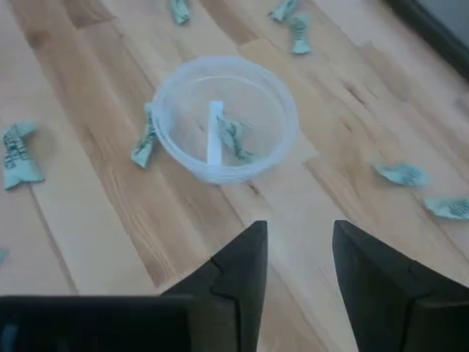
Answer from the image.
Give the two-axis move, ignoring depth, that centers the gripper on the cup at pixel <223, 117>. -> left by 2.1 inches, up by 0.2 inches
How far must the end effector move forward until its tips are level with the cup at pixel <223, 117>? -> 7.4 inches
